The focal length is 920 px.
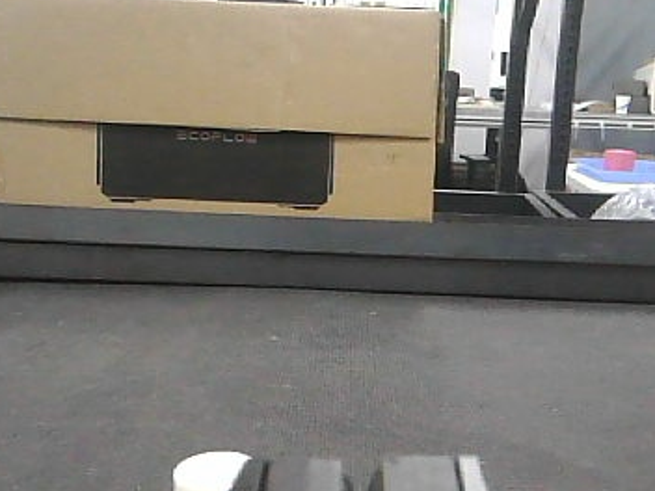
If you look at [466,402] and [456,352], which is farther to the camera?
[456,352]

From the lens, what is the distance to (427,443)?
0.592m

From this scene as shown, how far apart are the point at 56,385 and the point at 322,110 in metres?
0.401

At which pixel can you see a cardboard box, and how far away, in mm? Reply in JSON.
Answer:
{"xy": [211, 103], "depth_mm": 927}

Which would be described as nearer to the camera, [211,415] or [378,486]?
[378,486]

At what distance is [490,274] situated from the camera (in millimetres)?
938

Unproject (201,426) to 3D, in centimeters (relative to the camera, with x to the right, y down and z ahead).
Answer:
(-8.2, 11.9, 60.2)

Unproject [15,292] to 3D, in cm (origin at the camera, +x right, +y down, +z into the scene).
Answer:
(-30.7, 4.7, 91.3)

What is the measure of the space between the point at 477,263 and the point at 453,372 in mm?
236

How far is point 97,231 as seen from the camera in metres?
0.925

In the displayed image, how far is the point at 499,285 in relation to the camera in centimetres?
94.2

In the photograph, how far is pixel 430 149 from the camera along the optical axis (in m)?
0.960

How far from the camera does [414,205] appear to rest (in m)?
0.945

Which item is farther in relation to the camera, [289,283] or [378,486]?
[289,283]

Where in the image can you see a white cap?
[207, 488]

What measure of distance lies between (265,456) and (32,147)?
1.673 ft

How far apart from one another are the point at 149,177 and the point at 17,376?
0.309m

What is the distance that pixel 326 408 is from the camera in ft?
2.104

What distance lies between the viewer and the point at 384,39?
920mm
